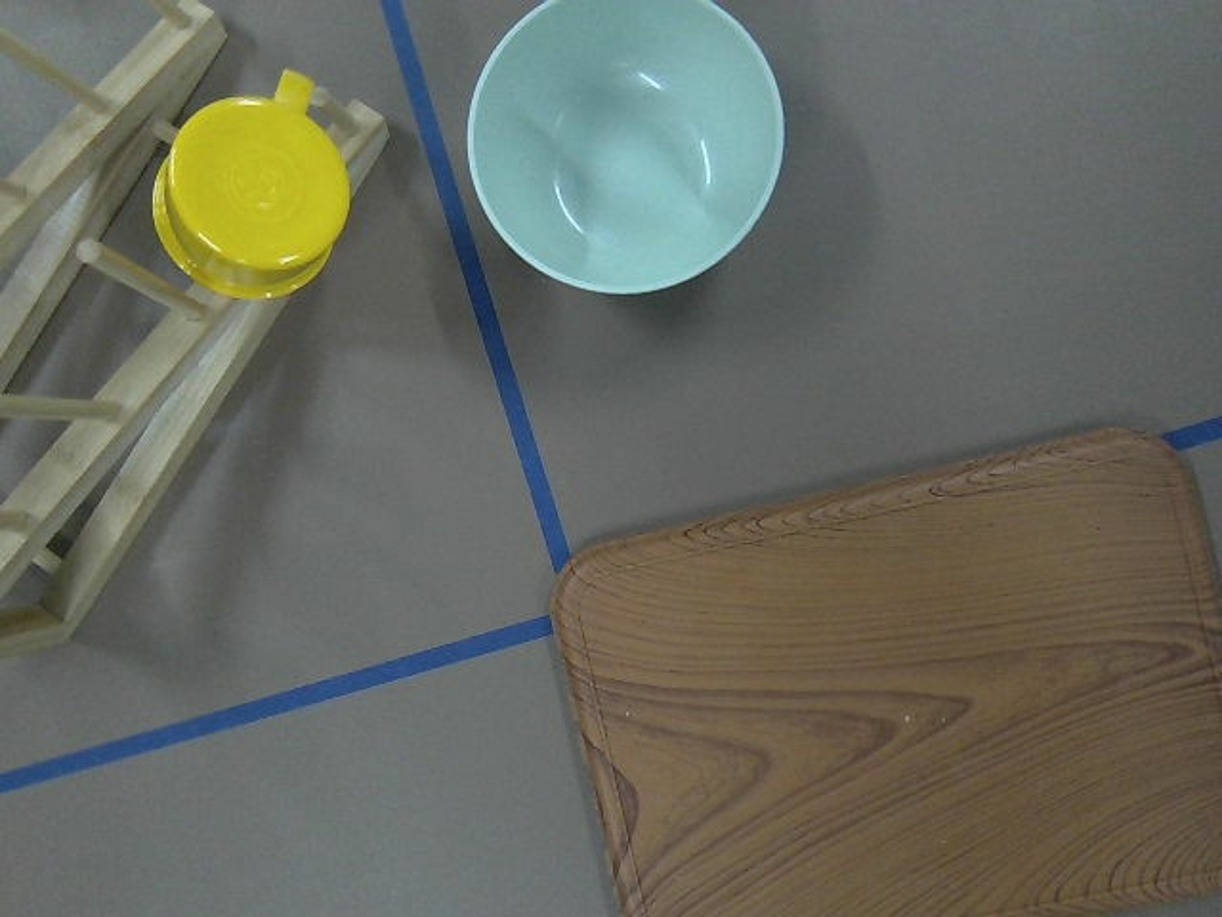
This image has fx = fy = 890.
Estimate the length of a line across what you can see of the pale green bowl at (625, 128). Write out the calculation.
Physical span ≈ 13.3 cm
Edge pixels: (468, 147), (781, 147)
Span in pixels = 781 - 468 = 313 px
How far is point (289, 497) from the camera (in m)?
0.442
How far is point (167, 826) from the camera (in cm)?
44.5
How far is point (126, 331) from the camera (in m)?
0.447
